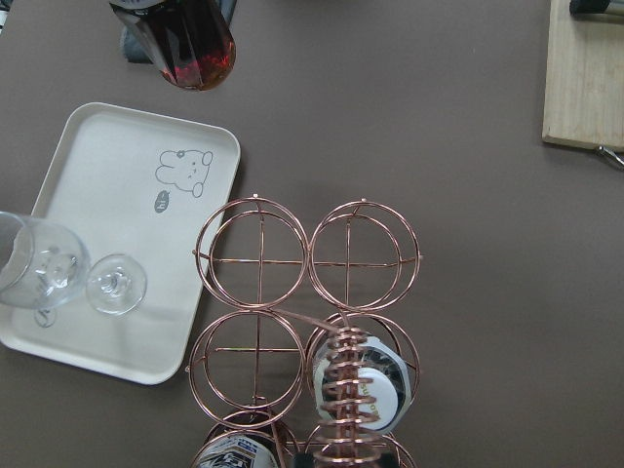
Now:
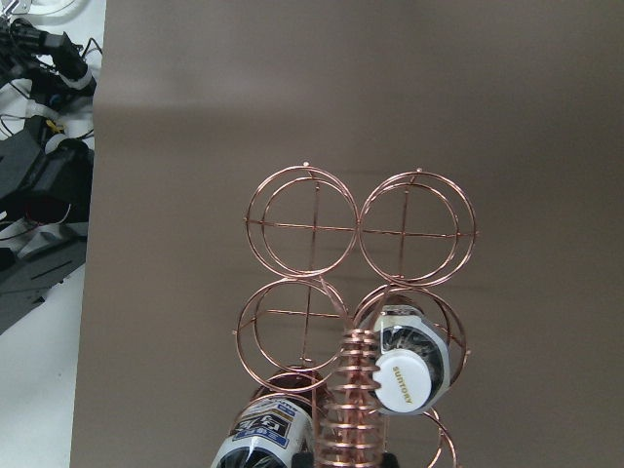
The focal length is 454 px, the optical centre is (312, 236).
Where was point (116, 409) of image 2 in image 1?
out of view
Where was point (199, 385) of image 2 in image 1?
out of view
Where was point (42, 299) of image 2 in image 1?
out of view
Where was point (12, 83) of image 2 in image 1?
out of view
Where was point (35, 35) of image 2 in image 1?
out of view
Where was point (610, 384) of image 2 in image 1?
out of view
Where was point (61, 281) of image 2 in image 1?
out of view
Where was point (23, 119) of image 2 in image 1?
out of view
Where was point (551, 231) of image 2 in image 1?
out of view
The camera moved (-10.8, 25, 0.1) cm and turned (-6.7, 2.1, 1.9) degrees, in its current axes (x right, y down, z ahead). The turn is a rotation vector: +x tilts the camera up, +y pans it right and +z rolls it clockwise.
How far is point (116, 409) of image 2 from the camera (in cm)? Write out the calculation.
In image 1: out of view, so can't triangulate
Depth ≈ 55.3 cm
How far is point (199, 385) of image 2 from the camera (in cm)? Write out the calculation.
In image 1: out of view, so can't triangulate
Depth ≈ 54.6 cm
